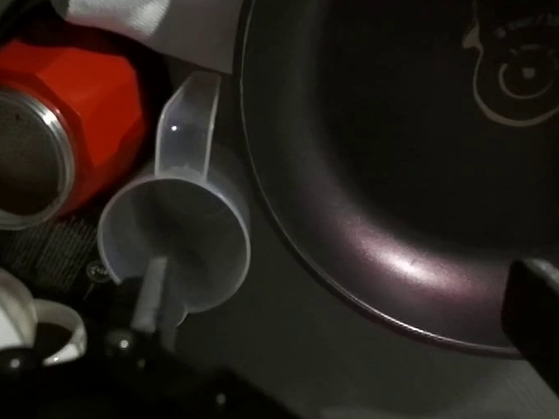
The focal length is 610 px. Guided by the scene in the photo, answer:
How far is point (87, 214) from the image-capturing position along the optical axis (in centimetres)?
37.4

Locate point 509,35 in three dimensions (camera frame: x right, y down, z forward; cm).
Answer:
(11.9, -9.1, 33.0)

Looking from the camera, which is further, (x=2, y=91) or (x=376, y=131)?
(x=376, y=131)

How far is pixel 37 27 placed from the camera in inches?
12.19

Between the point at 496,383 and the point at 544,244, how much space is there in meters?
0.116

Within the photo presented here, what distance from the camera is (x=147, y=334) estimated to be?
116 mm

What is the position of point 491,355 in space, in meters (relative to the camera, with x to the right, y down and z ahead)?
(0.117, 0.082, 0.349)

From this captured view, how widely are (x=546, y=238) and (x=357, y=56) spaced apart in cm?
16.2

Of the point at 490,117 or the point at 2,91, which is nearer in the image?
the point at 2,91

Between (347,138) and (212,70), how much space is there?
8.7 cm

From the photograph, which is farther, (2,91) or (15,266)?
(15,266)

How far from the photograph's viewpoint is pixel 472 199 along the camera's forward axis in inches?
14.68

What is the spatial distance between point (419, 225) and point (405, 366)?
0.394 ft

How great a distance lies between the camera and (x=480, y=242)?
0.384m

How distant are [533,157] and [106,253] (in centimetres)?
24.6

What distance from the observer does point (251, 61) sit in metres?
0.296

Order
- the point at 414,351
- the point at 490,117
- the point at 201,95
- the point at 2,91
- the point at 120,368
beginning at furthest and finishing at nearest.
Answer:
the point at 414,351 > the point at 490,117 > the point at 201,95 > the point at 2,91 > the point at 120,368

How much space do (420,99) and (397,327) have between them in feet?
0.418

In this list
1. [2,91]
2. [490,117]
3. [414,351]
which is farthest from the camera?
[414,351]

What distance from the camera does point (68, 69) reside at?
0.278 m

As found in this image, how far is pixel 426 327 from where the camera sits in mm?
347

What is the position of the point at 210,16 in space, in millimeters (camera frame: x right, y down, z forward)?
(-36, -99, 310)

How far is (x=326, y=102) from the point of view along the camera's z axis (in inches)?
13.76
